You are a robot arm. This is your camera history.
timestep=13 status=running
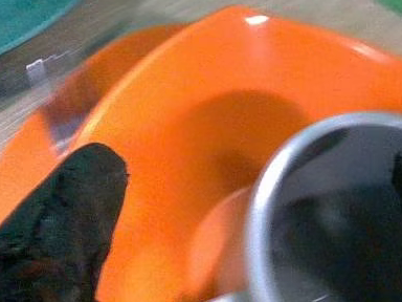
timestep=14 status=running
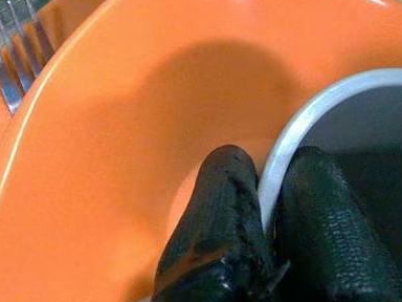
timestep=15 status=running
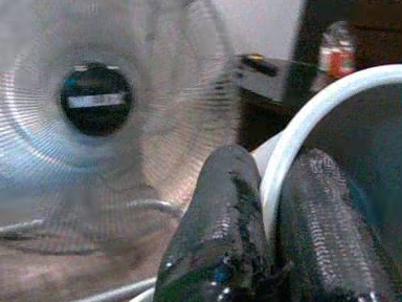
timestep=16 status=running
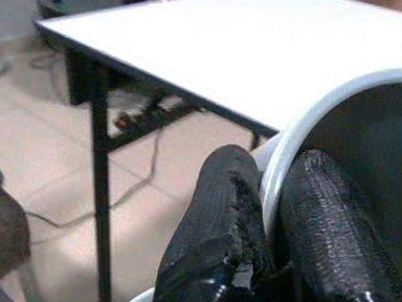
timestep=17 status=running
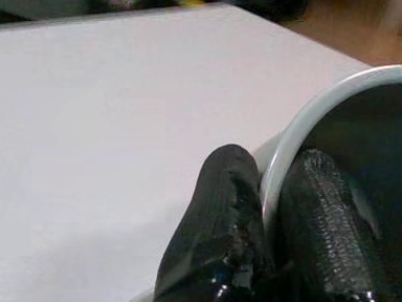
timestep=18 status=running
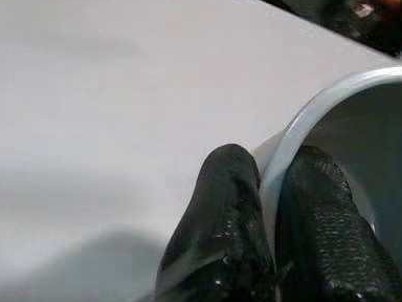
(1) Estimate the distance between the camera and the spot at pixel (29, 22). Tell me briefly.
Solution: 9.4 in, roughly.
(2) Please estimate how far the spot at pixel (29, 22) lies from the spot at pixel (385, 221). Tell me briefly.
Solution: Estimated: 8.2 in.
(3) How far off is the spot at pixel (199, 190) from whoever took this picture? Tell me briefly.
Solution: Depth: 2.9 in.
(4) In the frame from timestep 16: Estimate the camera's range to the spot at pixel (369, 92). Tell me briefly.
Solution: The camera is 3.3 in from the spot at pixel (369, 92).
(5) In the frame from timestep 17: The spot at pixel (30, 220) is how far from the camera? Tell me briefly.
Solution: The depth is 11.2 in.
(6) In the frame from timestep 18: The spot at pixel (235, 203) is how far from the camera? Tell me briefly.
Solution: Approximately 2.6 in.
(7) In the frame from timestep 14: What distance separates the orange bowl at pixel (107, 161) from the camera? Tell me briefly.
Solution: Close to 4.9 in.
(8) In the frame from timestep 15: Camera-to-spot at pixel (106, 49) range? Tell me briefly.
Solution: 19.4 in from the camera.
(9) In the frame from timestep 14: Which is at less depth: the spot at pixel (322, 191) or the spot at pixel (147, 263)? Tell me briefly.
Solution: Closer: the spot at pixel (322, 191)
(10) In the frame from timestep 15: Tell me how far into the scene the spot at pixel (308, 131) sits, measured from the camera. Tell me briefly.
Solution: Roughly 3.3 in.
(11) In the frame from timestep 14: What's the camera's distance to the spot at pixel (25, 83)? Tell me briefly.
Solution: Maybe 6.1 in.
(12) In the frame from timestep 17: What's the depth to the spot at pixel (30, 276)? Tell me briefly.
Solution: Estimated at 9.9 in.
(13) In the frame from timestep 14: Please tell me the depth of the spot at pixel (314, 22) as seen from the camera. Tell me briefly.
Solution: It's about 5.6 in away.
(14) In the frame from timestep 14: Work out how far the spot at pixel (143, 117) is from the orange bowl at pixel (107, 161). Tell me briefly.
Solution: It comes to 0.7 in.
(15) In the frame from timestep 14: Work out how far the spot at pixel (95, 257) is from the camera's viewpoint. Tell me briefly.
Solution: Approximately 4.9 in.
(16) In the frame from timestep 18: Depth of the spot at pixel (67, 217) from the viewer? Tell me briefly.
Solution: That's 7.3 in.
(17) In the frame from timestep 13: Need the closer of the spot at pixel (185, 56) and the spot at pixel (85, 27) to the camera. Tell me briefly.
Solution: The spot at pixel (185, 56) is closer to the camera.
